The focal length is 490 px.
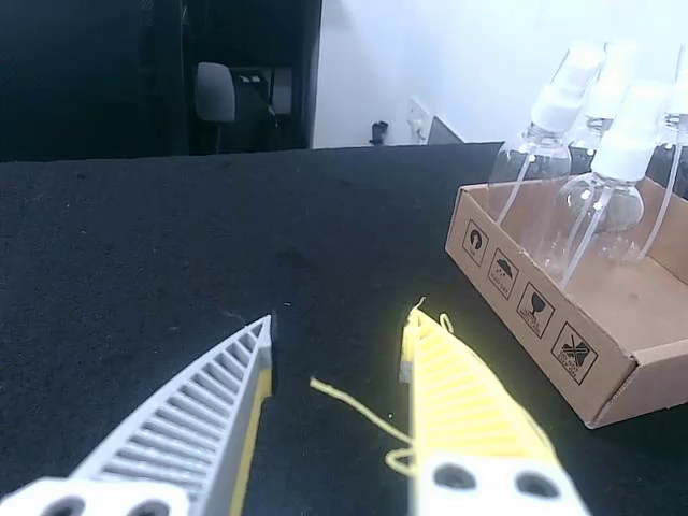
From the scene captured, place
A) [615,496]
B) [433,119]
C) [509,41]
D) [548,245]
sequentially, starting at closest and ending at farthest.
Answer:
[615,496], [548,245], [509,41], [433,119]

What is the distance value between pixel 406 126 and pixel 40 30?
1.206 m

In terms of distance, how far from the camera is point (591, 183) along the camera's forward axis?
23.8cm

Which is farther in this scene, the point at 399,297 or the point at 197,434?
the point at 399,297

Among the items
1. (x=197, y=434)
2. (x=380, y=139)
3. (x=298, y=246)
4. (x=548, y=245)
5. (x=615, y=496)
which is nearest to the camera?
(x=197, y=434)

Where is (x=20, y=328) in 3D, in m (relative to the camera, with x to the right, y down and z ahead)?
(-0.166, 0.041, 0.264)

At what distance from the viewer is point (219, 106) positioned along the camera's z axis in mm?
787

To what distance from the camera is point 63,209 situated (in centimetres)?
35.5

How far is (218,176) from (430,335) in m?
0.325

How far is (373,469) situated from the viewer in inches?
8.56

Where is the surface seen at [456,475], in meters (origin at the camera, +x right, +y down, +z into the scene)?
(0.020, 0.035, 0.077)

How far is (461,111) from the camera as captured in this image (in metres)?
1.308

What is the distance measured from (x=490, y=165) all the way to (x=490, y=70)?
0.819 meters

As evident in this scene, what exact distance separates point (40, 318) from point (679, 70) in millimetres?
391

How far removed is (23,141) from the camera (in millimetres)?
655

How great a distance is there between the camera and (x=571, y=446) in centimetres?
23.2

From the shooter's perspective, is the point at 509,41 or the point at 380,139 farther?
the point at 380,139

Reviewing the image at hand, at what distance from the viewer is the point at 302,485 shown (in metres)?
0.209

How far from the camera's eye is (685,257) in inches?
12.79

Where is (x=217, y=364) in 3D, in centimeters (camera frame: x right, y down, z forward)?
(-2.4, 2.4, 10.4)

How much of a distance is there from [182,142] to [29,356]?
0.503m

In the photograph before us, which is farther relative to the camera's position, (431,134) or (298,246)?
(431,134)

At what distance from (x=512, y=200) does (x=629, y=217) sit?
68 millimetres
